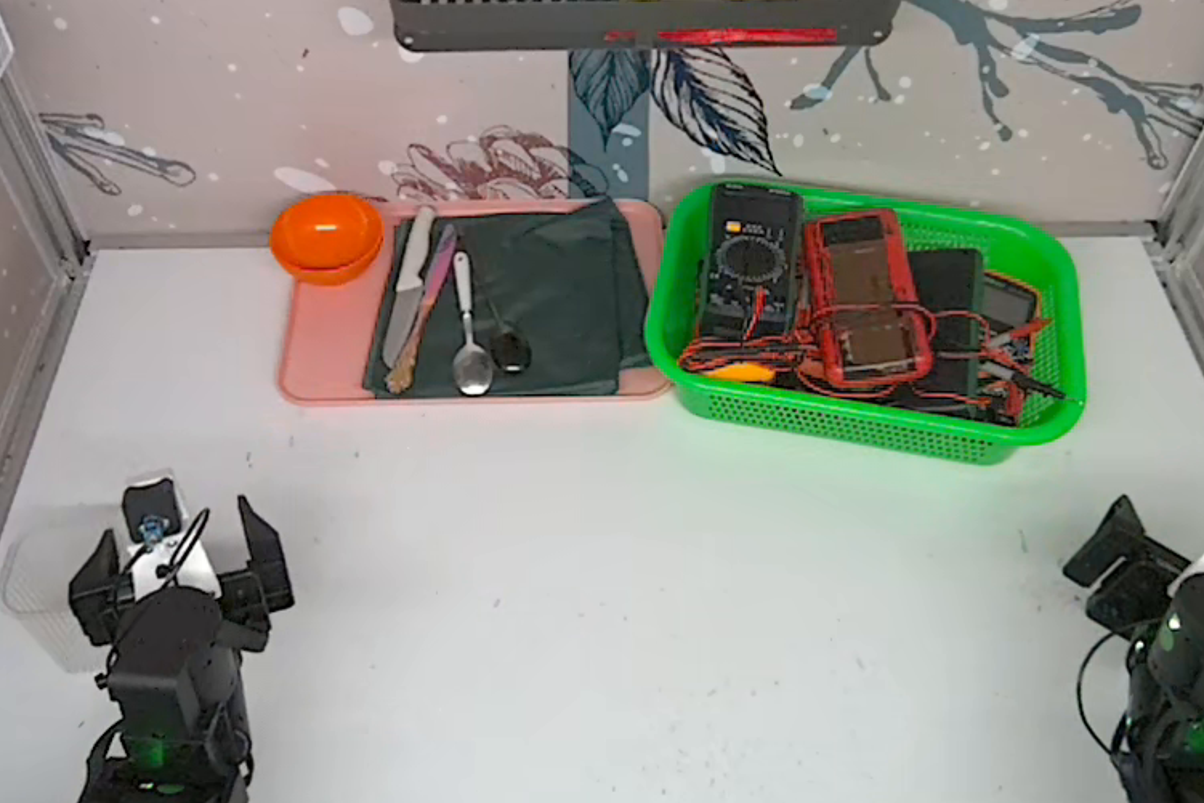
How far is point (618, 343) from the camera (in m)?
1.13
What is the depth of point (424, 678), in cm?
92.7
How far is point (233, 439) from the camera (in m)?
1.08
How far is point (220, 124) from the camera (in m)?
1.17
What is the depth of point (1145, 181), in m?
1.24
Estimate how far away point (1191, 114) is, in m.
1.20
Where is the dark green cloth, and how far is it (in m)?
(563, 278), 1.183 m
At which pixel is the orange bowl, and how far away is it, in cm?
(319, 239), 117.9 cm
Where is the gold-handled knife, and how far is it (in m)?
(409, 302), 1.170 m
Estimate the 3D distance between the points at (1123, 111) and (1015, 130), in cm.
10.9
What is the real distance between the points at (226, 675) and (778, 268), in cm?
57.9
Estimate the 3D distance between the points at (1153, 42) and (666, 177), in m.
0.49
